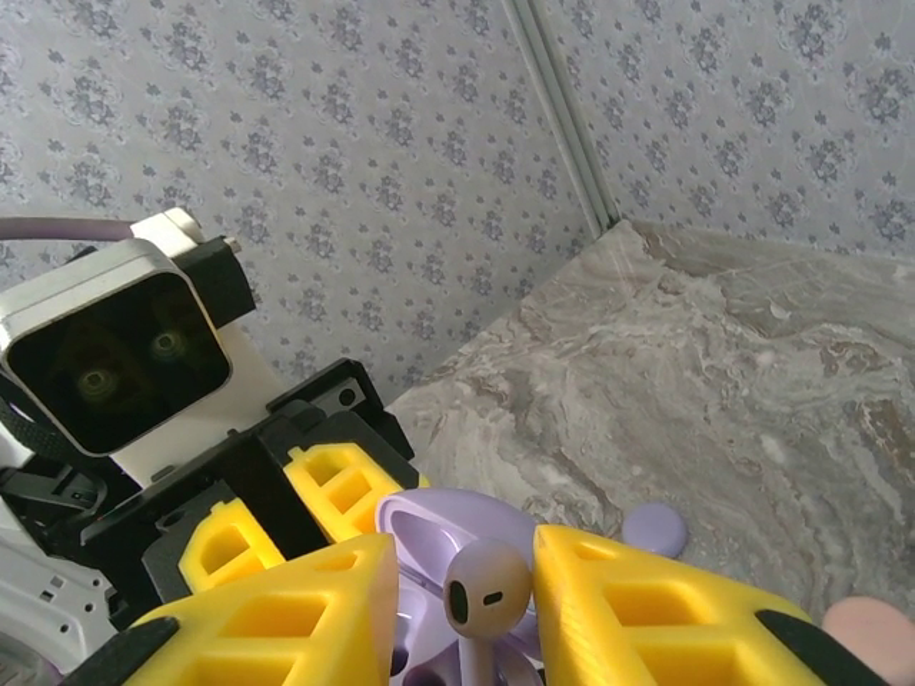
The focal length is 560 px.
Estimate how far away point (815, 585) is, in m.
0.37
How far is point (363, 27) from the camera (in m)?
0.69
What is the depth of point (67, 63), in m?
0.57
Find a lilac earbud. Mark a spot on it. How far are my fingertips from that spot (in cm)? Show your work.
Where the fingertips would meet: at (465, 554), depth ~ 9.3 cm
Lilac earbud: at (488, 579), depth ~ 8.6 cm
Forward = object depth - fingertip depth = 8.6 - 9.3 = -0.7 cm
Right of the fingertips ~ 0.3 cm
Down from the fingertips ~ 0.1 cm
Straight-line distance = sqrt(forward**2 + right**2 + down**2) = sqrt((-0.7)**2 + 0.3**2 + 0.1**2) = 0.8 cm
